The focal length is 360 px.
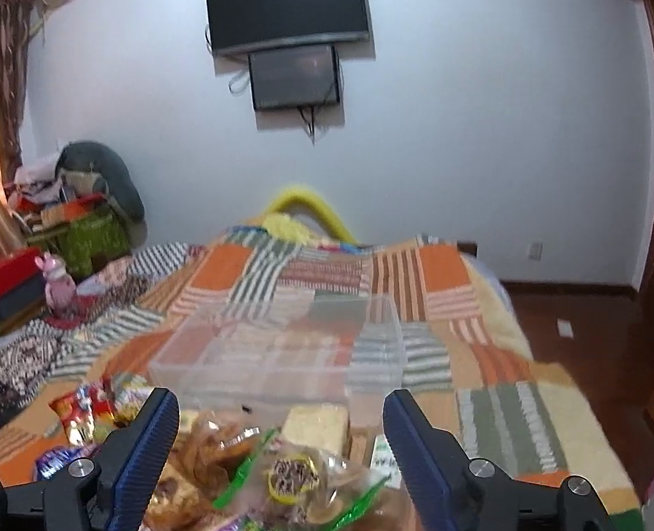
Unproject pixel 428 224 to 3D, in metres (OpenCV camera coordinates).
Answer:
(0.502, -0.208, 1.741)

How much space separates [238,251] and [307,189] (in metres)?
0.887

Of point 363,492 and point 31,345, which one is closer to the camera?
point 363,492

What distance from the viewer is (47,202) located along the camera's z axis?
1427 mm

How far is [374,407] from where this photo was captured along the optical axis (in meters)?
0.323

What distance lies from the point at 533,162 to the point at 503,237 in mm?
429

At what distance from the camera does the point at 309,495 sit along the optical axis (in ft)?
0.633

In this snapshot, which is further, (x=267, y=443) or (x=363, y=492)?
(x=267, y=443)

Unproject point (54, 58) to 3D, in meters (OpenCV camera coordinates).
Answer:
(-1.556, -1.340, 1.451)

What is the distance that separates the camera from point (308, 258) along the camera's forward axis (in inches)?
35.73

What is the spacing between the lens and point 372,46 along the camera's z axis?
143.6 centimetres

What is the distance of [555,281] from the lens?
5.851ft

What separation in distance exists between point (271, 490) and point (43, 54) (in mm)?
2558

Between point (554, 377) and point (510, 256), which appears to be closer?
point (554, 377)

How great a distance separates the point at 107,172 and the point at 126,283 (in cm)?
84.6

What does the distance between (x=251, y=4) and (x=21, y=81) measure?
4.884 feet

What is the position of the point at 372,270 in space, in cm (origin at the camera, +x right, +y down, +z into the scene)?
(10.5, 1.0, 82.7)

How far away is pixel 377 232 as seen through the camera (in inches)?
70.11

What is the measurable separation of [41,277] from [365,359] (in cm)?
118.4

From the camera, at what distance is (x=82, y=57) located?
4.800 ft

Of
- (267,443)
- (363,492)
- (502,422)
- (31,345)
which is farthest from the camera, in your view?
(31,345)

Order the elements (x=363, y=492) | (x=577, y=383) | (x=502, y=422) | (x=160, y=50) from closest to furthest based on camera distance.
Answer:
1. (x=363, y=492)
2. (x=502, y=422)
3. (x=577, y=383)
4. (x=160, y=50)

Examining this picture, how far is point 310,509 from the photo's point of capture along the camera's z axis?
0.187m
